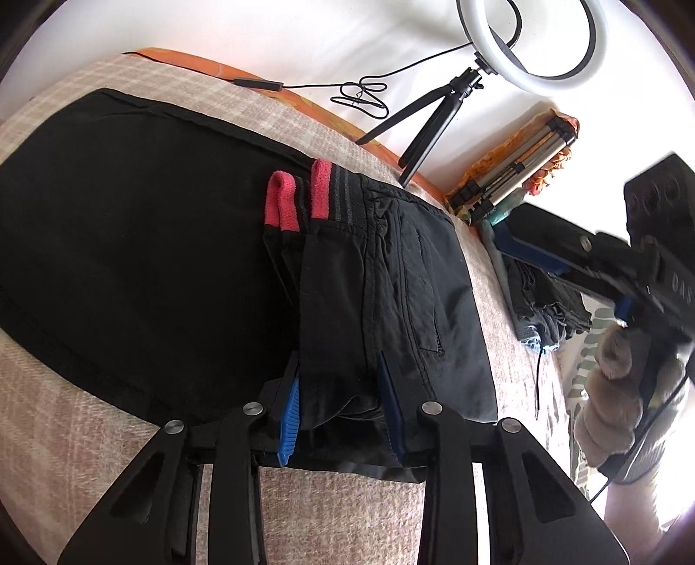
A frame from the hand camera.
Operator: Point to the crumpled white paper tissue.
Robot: no crumpled white paper tissue in view
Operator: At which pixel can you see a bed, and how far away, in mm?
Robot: (348, 513), 111 mm
